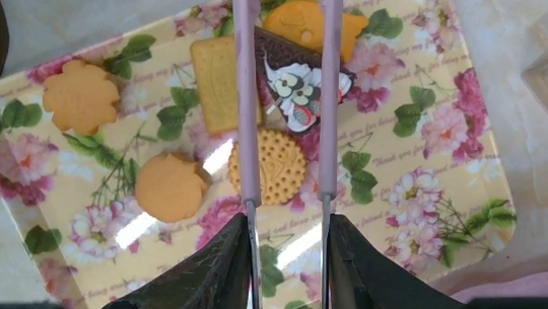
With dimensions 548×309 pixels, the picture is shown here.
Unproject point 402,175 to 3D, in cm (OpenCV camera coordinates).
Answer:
(8.5, 1.4, 28.6)

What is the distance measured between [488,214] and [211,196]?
0.619 ft

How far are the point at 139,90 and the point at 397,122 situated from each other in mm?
164

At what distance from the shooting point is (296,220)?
0.287 metres

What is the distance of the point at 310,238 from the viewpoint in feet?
0.948

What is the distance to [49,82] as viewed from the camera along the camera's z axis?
262mm

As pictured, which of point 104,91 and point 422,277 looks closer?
point 104,91

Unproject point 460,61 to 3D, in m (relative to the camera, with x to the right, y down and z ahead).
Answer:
(0.118, -0.059, 0.270)

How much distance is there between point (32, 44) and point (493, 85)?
0.964 feet

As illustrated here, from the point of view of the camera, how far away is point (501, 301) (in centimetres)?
3.3

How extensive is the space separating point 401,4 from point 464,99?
0.074m

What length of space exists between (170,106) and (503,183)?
22.0 cm

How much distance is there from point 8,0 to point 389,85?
23.7 centimetres

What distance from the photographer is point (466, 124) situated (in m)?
0.284

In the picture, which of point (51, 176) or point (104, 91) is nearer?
point (104, 91)

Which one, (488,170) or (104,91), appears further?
(488,170)

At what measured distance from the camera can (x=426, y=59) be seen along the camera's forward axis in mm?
278

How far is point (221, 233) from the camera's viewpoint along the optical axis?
0.404 ft

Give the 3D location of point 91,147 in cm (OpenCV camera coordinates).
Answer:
(-11.3, -0.4, 28.0)

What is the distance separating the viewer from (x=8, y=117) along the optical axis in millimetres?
277

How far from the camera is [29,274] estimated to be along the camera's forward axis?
292mm
